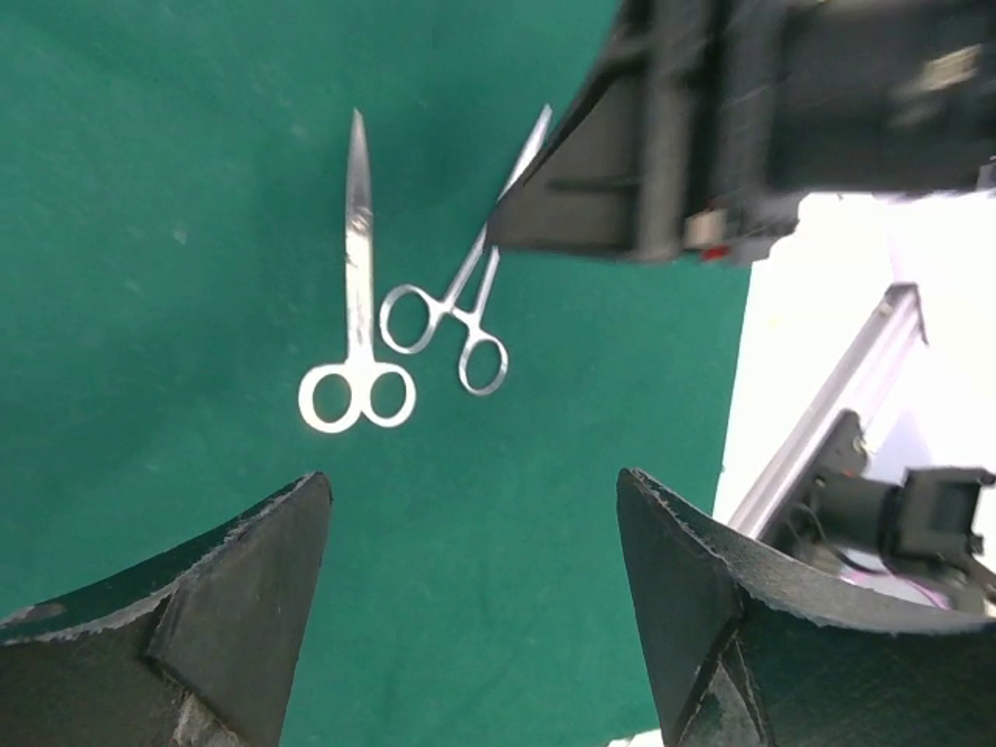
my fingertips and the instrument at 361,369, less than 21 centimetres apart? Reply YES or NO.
YES

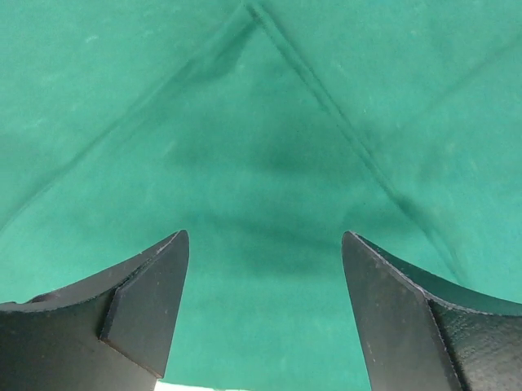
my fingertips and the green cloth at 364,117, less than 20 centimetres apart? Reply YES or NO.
YES

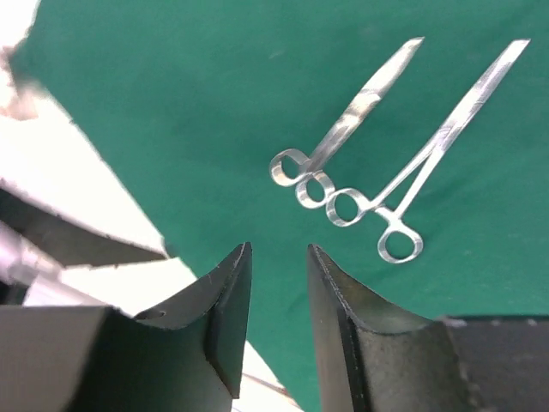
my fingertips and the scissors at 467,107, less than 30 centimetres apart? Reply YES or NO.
YES

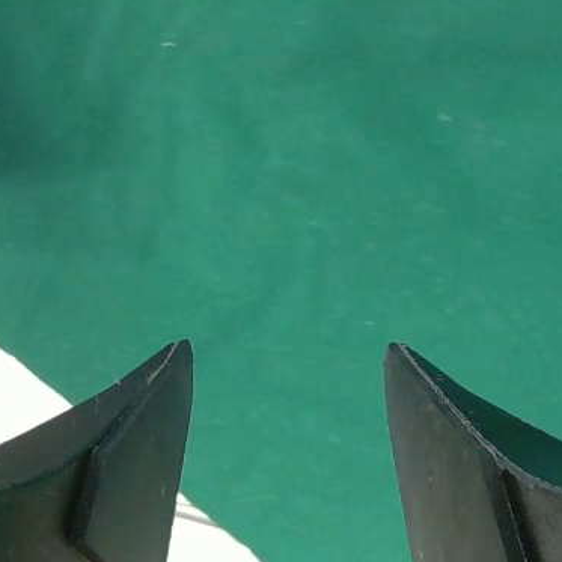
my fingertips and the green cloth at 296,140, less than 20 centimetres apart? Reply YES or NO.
YES

